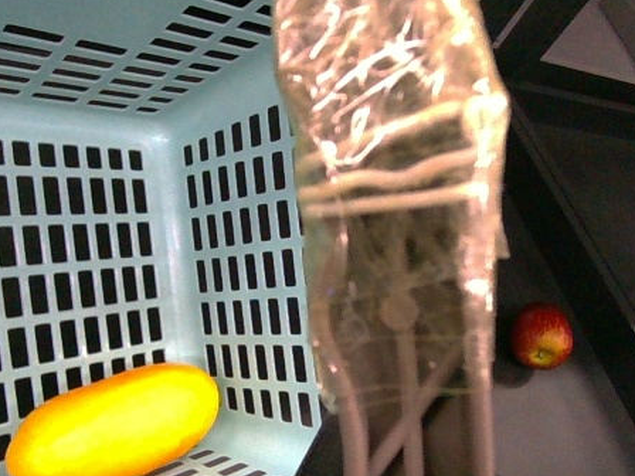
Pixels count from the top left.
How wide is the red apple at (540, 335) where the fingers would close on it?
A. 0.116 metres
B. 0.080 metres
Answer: B
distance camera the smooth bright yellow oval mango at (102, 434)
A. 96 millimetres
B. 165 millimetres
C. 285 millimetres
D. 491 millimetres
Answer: C
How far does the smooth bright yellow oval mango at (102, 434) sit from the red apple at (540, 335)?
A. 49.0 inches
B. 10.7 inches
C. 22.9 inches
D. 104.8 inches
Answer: C
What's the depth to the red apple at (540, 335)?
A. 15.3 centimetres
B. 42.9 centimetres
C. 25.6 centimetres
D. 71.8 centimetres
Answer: D
